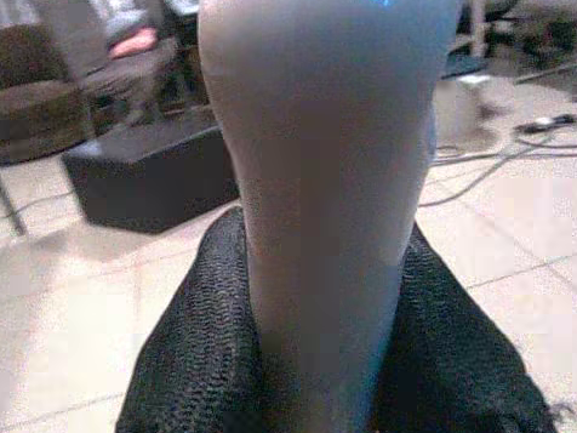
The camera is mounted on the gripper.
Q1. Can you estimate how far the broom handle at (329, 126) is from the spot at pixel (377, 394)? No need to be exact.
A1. 4 centimeters.

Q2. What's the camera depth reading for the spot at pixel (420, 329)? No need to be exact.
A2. 6 centimeters.

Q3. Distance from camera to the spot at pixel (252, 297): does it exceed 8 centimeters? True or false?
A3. False.

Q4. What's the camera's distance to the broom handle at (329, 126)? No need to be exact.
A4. 6 centimeters.

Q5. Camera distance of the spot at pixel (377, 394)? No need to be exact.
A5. 7 centimeters.

